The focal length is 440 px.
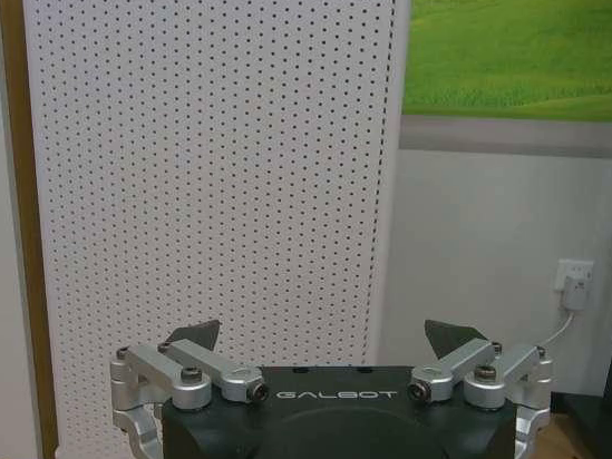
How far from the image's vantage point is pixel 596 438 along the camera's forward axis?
3.209 ft

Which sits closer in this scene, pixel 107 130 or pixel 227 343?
pixel 107 130

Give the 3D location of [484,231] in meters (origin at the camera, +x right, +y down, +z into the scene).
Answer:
(0.454, 0.004, 1.117)

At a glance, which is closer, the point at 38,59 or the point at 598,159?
the point at 38,59

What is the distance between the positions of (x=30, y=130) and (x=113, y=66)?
219 millimetres

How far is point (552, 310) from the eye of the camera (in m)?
1.140

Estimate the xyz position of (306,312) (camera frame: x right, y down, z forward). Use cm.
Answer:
(0.0, 12.6, 66.4)

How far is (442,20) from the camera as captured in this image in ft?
3.346

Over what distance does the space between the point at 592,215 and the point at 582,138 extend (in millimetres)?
192

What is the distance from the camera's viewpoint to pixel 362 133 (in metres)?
0.597

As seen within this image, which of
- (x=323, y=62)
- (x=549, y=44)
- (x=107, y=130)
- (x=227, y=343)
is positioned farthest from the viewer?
(x=549, y=44)

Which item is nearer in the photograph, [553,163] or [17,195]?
[17,195]

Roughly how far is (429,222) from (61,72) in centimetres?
86.6

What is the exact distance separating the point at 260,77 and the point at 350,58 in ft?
0.406

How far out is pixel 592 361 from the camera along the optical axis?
1157 mm

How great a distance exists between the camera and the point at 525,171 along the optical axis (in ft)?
3.519

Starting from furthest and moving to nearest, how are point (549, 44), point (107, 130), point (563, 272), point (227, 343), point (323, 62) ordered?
point (563, 272) > point (549, 44) > point (227, 343) > point (107, 130) > point (323, 62)

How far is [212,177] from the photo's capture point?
63.3 centimetres

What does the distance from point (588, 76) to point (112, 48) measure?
101.5cm

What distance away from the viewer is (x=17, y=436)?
0.806 m

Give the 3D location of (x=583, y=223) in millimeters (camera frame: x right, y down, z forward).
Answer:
(687, -15, 1083)

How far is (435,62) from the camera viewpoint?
3.420 ft

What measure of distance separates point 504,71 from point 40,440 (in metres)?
1.253
